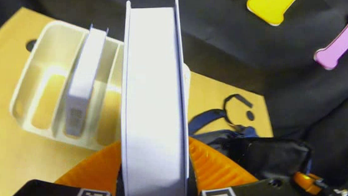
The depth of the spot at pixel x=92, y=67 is 26.7cm.
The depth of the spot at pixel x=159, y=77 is 12.6cm.
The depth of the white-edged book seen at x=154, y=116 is 11.9cm.
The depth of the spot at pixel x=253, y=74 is 73.0cm.
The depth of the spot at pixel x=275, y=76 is 72.8cm.
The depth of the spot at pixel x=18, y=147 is 32.9cm.
